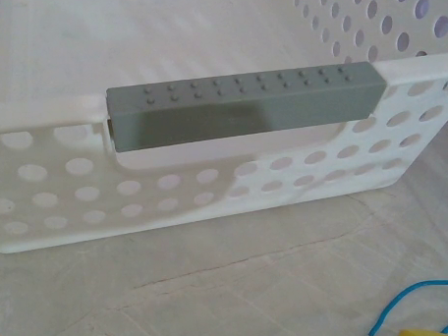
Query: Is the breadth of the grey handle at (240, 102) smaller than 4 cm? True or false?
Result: true
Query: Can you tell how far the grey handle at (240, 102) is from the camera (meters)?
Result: The depth is 0.104 m.
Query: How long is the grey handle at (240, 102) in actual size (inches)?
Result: I'd put the grey handle at (240, 102) at 3.1 in.
